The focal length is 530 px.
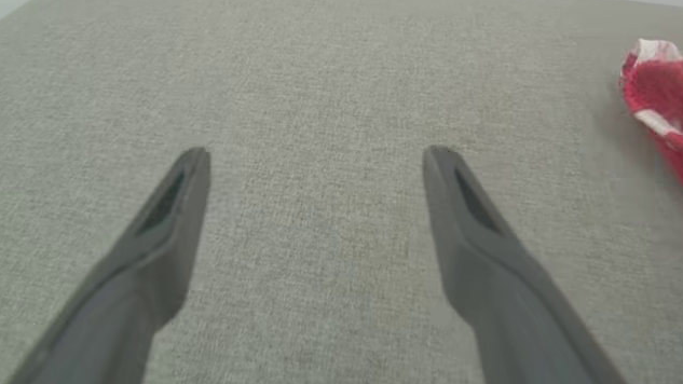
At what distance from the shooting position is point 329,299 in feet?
0.672

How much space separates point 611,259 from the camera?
0.728 feet

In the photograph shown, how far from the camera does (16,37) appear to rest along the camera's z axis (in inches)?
13.70

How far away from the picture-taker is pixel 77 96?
284 millimetres

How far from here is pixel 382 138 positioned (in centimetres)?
26.4

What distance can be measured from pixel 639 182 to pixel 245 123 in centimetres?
19.4

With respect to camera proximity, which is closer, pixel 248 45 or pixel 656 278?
pixel 656 278

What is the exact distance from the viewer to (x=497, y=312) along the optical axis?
0.079 metres

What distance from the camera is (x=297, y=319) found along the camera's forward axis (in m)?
0.199

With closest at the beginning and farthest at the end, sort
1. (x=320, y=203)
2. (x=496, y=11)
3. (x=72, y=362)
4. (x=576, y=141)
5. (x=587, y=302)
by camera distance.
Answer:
(x=72, y=362) < (x=587, y=302) < (x=320, y=203) < (x=576, y=141) < (x=496, y=11)

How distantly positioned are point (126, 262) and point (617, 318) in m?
0.191

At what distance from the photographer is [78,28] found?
1.153 feet

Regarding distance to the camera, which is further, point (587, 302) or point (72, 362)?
point (587, 302)

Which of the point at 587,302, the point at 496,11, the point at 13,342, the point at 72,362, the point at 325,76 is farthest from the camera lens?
the point at 496,11

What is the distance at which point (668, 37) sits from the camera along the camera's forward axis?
36.8 centimetres

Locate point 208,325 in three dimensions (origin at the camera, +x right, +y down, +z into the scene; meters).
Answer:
(-0.050, 0.050, 0.196)

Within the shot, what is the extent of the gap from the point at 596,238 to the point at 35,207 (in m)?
0.247

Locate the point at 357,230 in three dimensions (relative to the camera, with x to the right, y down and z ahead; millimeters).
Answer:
(7, 16, 226)

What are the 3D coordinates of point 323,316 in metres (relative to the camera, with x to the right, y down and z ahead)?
(-0.007, 0.047, 0.200)

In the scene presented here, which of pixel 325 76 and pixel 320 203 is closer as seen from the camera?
pixel 320 203

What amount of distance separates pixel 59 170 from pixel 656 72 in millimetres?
290

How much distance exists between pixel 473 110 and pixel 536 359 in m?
0.228

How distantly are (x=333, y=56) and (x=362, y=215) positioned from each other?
5.13 inches
